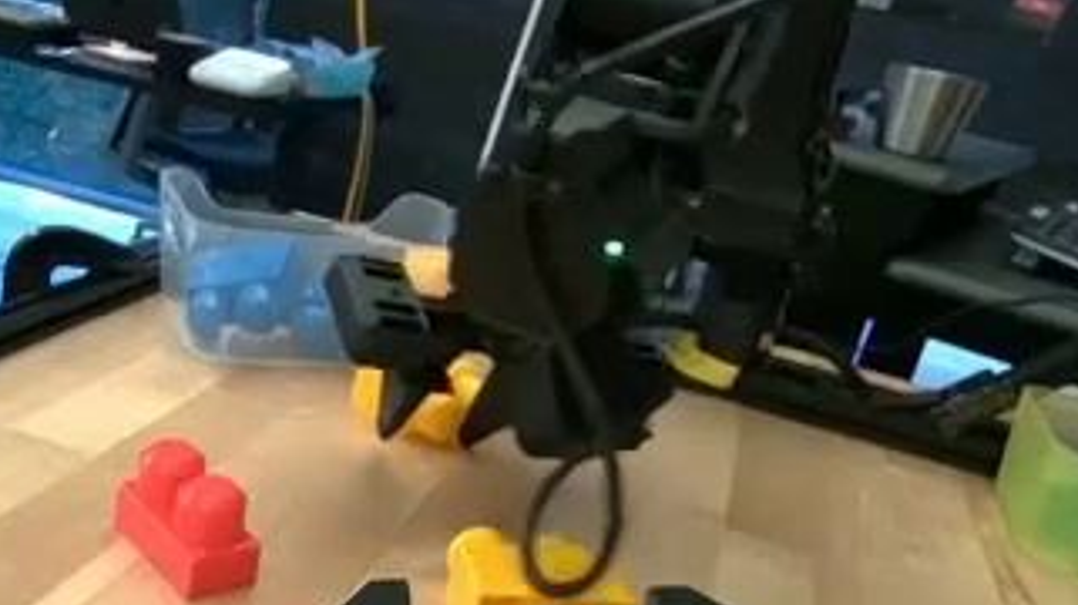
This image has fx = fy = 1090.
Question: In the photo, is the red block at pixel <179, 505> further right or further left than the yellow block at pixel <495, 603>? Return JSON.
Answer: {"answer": "left"}

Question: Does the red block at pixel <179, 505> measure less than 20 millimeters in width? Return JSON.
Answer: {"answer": false}

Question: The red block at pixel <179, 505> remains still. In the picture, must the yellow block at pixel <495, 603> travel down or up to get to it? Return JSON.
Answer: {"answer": "up"}

